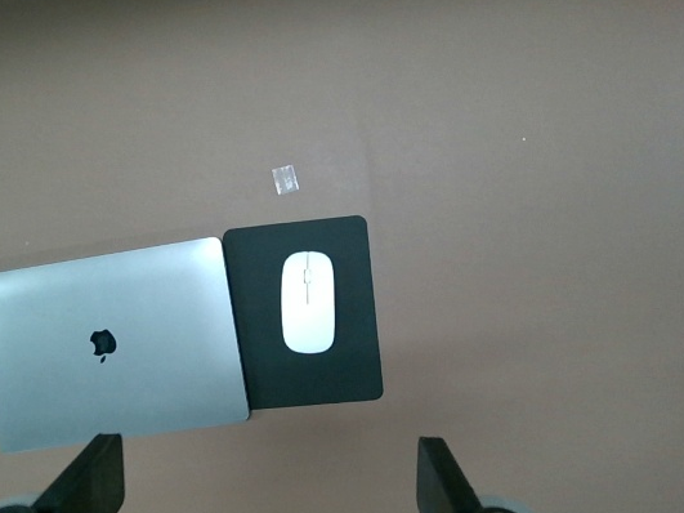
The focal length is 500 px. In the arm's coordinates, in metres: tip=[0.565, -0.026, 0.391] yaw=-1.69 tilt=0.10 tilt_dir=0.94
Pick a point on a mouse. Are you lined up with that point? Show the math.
Mouse: at (308, 302)
Where the gripper would land: (324, 301)
Error right in the picture ≈ -0.018 m
Error up in the picture ≈ -0.001 m
Picture right, in the arm's axes = (cos(yaw), sin(yaw)) = (cos(-1.69), sin(-1.69)) = (-0.119, -0.993)
Picture up, in the arm's axes = (-sin(yaw), cos(yaw)) = (0.993, -0.119)
Move = error right · picture right + error up · picture up = -0.018 · (-0.119, -0.993) + (-0.001) · (0.993, -0.119) = (0.001, 0.018) m
Target = tip + move = (0.565, -0.026) + (0.001, 0.018) = (0.566, -0.008) m
Distance to move = √(0.001² + 0.018²) = 0.018 m
Lined up (within 0.02 m)? 0.018 < 0.02, so yes
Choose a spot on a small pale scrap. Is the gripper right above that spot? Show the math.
Small pale scrap: at (286, 179)
Where the gripper would land: (324, 301)
Error right in the picture ≈ -0.040 m
Error up in the picture ≈ 0.135 m
Picture right, in the arm's axes = (cos(yaw), sin(yaw)) = (cos(-1.69), sin(-1.69)) = (-0.119, -0.993)
Picture up, in the arm's axes = (-sin(yaw), cos(yaw)) = (0.993, -0.119)
Move = error right · picture right + error up · picture up = -0.040 · (-0.119, -0.993) + 0.135 · (0.993, -0.119) = (0.139, 0.024) m
Target = tip + move = (0.565, -0.026) + (0.139, 0.024) = (0.704, -0.002) m
Distance to move = √(0.139² + 0.024²) = 0.141 m
Lined up (within 0.02 m)? 0.141 ≥ 0.02, so no
